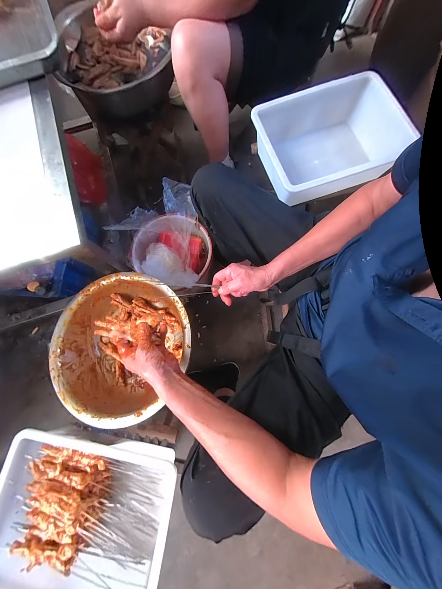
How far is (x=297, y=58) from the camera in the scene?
0.62 meters

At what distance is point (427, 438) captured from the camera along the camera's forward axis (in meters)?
0.15

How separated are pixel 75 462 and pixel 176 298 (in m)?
0.42

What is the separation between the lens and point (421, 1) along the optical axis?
75.4 cm

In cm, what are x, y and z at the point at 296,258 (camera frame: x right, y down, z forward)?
(14.9, -7.1, 39.5)

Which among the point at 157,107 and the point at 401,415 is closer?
the point at 401,415

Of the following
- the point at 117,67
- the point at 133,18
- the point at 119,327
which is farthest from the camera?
the point at 117,67

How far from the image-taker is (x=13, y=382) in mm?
759

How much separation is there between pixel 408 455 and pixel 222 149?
84.2 cm

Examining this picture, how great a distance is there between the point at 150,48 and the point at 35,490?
117.4 centimetres

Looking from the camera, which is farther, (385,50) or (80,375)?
(385,50)

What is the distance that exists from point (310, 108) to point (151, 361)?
0.77 metres

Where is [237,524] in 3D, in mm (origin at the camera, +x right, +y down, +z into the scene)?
(23, 316, 274)

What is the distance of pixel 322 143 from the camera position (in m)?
0.62

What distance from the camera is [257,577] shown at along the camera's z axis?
629 mm

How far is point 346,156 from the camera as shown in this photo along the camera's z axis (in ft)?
1.95

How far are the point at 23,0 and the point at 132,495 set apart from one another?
1.24 metres

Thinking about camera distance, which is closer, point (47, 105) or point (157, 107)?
point (47, 105)

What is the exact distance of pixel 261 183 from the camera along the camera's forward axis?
3.111ft

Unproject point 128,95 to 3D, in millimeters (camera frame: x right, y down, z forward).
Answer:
(-246, -531, 534)

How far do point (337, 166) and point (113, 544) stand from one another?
1092 millimetres

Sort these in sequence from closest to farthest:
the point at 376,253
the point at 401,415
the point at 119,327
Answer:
1. the point at 401,415
2. the point at 376,253
3. the point at 119,327

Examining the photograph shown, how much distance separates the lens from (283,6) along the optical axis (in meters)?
0.48
